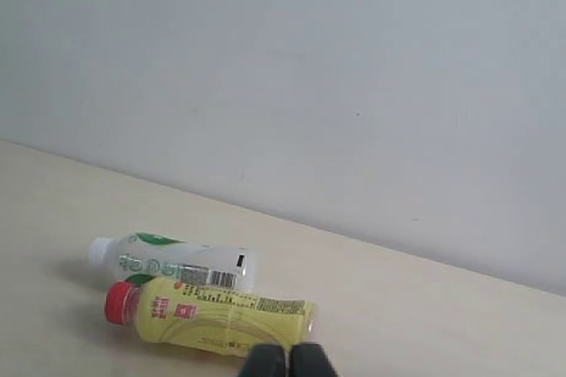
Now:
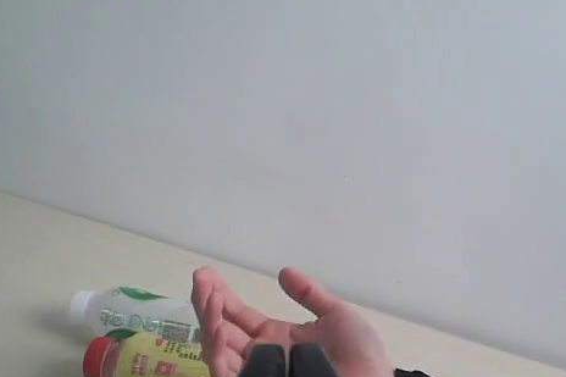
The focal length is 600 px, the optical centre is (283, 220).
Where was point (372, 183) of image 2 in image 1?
[385, 120]
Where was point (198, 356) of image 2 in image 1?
[216, 298]
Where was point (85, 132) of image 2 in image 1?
[92, 78]
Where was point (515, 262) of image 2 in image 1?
[532, 195]
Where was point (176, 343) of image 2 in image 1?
[194, 286]
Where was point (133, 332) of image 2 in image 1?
[152, 276]
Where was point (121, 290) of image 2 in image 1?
[138, 236]
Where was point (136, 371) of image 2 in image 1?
[156, 314]
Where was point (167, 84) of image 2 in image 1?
[172, 25]
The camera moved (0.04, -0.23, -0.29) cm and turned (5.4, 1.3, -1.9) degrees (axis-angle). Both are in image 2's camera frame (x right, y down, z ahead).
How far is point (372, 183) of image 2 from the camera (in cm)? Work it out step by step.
Match in image 1: (385, 120)
Lens distortion: small
Without the rotation = (385, 120) rotated by (-5.4, -1.3, 1.9) degrees = (372, 181)
Parallax in y = 181 - 183 = -2 px, too small to triangulate
Depth ~ 73.9 cm
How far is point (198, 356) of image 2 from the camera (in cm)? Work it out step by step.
Match in image 1: (216, 298)
Lens distortion: small
Without the rotation = (216, 298) rotated by (-5.4, -1.3, 1.9) degrees = (197, 354)
Parallax in y = 354 - 356 = -2 px, too small to triangulate
Depth ~ 54.5 cm
